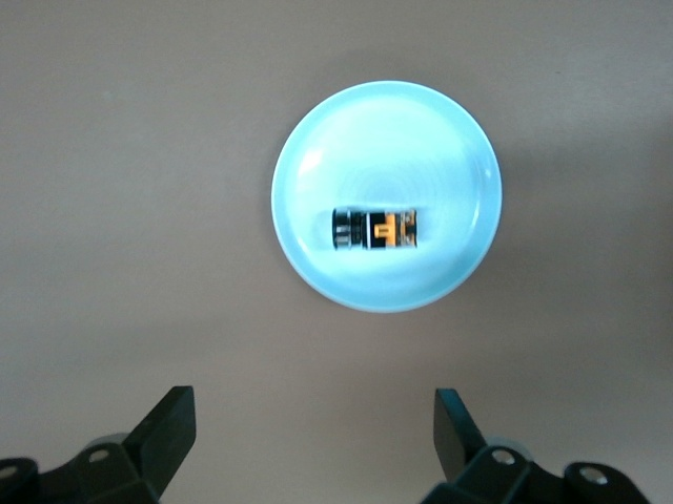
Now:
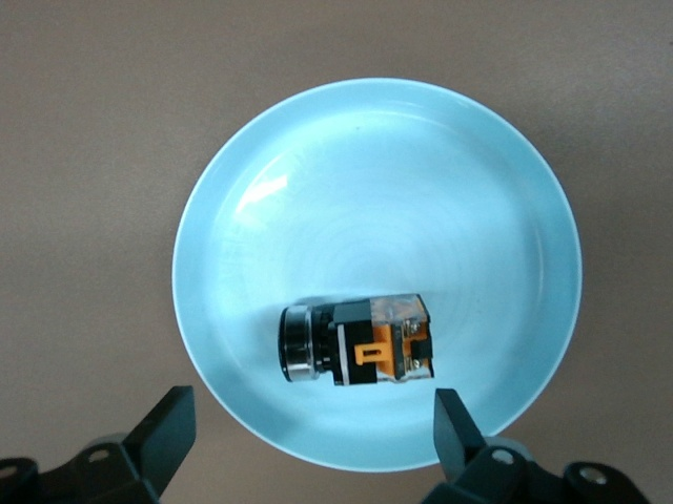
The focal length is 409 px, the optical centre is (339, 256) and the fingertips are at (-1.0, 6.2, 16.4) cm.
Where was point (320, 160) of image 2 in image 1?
[357, 126]
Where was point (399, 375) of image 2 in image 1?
[397, 244]
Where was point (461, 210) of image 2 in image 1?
[436, 157]
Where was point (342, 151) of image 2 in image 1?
[369, 121]
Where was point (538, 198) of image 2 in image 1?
[479, 151]
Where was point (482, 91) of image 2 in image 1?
[452, 91]
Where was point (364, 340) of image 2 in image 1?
[380, 222]
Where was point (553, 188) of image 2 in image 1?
[487, 146]
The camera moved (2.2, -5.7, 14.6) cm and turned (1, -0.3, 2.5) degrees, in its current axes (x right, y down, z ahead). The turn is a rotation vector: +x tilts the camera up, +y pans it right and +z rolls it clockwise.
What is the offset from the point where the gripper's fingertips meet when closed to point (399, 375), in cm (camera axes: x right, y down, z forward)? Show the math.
Same point in image 1: (397, 244)
Lens distortion: small
With the camera's turn undone = (397, 244) rotated by (-1, 0.3, -2.5) degrees = (399, 249)
Shift in y = 249 − 375 = -126 px
Pixels from centre = 249 − 256 = -7 px
Depth = (focal length × move down − pixels from centre × move ahead) / shift = (409 × (-5.7) − (-7) × 14.6) / (-126) = (-2331.3 − (-102.2)) / (-126) = -2229.1 / (-126) = 17.7 cm
Right of the camera = (x − centre x) × depth / focal length = (399 − 339) × 17.7 / 409 = 2.6 cm
Down from the camera = (y − centre y) × depth / focal length = (375 − 256) × 17.7 / 409 = 5.1 cm
From the fingertips = (right, down, depth) − fingertips = (2.6, 5.1, 17.7) − (-1.0, 6.2, 16.4) = (3.6, -1.1, 1.3) cm
Would closing now pinch that exact spot? maybe
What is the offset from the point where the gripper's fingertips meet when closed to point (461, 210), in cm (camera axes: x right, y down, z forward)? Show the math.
Same point in image 1: (436, 157)
Lens distortion: small
With the camera's turn undone = (436, 157) rotated by (-1, 0.3, -2.5) degrees = (434, 160)
Shift in y = 160 − 210 = -50 px
Pixels from centre = 160 − 256 = -96 px
Depth = (focal length × move down − pixels from centre × move ahead) / shift = (409 × (-5.7) − (-96) × 14.6) / (-50) = (-2331.3 − (-1401.6)) / (-50) = -929.7 / (-50) = 18.6 cm
Right of the camera = (x − centre x) × depth / focal length = (461 − 339) × 18.6 / 409 = 5.5 cm
Down from the camera = (y − centre y) × depth / focal length = (210 − 256) × 18.6 / 409 = -2.1 cm
From the fingertips = (right, down, depth) − fingertips = (5.5, -2.1, 18.6) − (-1.0, 6.2, 16.4) = (6.5, -8.3, 2.2) cm
Would closing now pinch that exact spot? no
